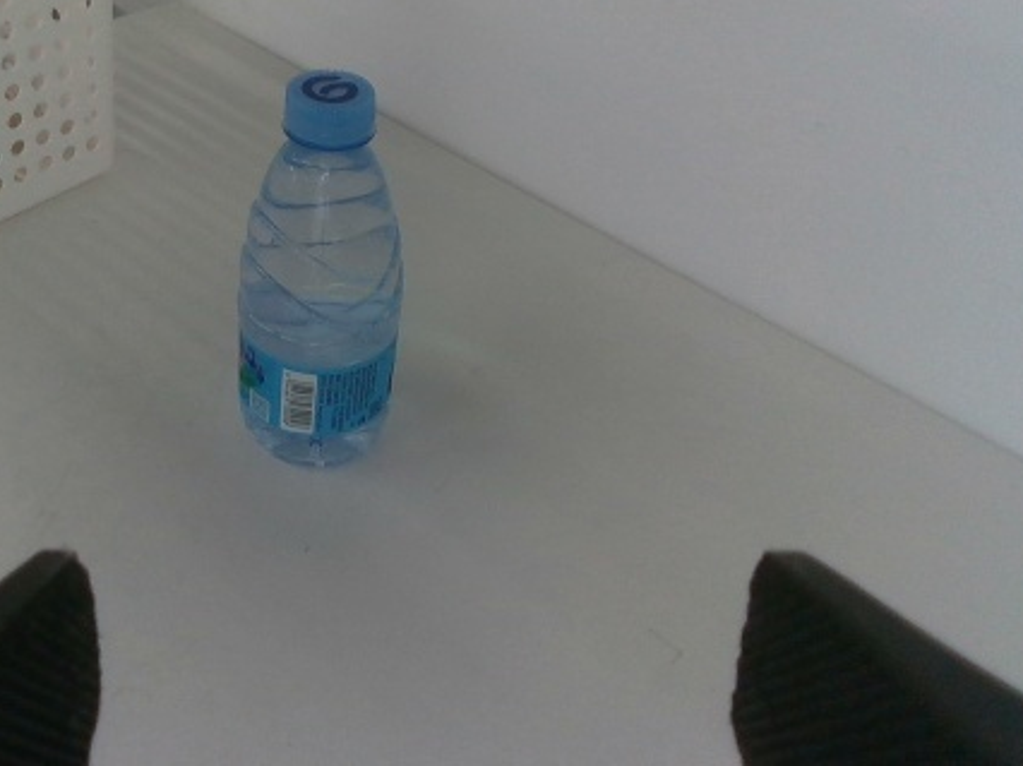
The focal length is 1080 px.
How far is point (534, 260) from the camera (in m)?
0.59
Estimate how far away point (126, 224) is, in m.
0.58
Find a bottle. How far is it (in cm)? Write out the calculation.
Position in the image: (322, 277)
Opposite edges: (241, 268), (399, 268)
Span in pixels = 399 - 241 = 158 px
True span ≈ 6.1 cm
Depth = focal length * true span / span in pixels = 1080 * 6.1 / 158 = 41.7 cm
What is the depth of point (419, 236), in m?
0.60
